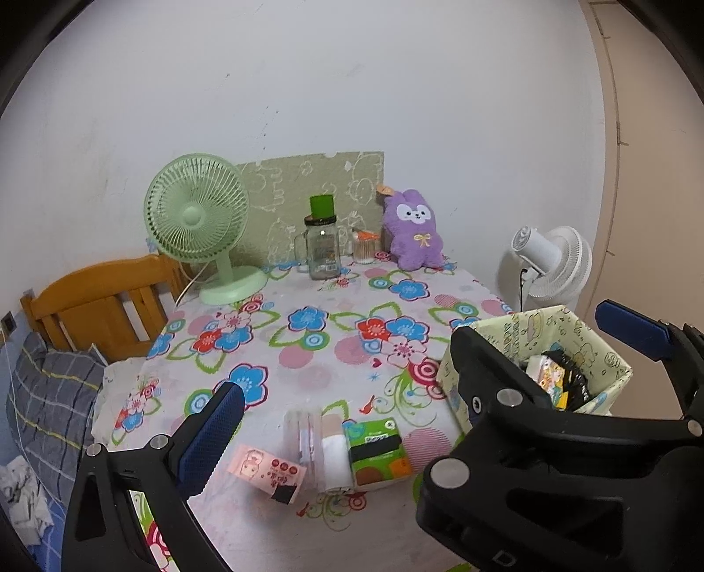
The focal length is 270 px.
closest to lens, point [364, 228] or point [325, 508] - Point [325, 508]
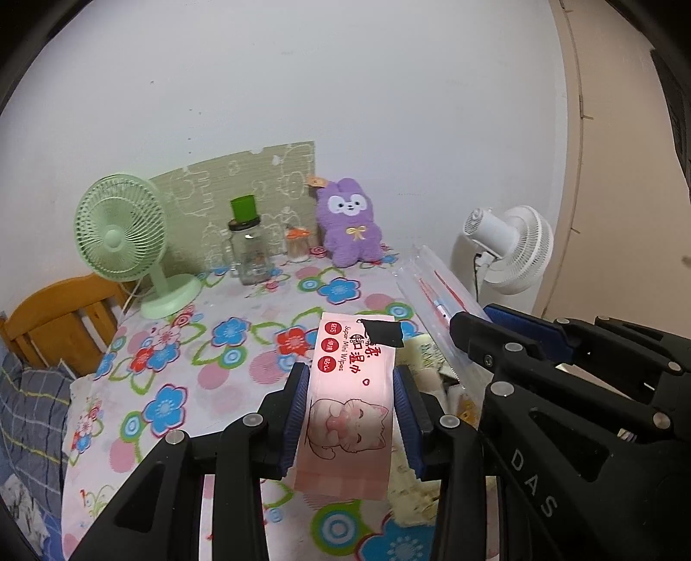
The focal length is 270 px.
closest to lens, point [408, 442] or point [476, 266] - Point [408, 442]
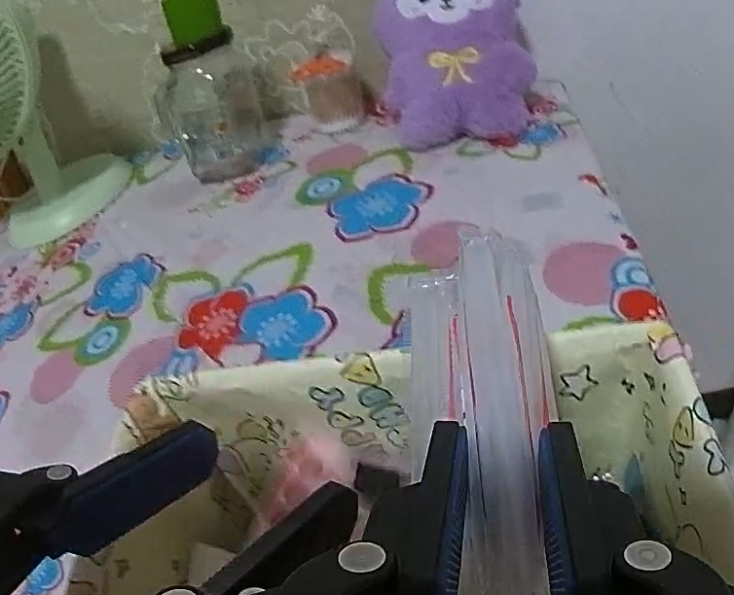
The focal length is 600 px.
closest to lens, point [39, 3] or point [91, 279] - Point [91, 279]
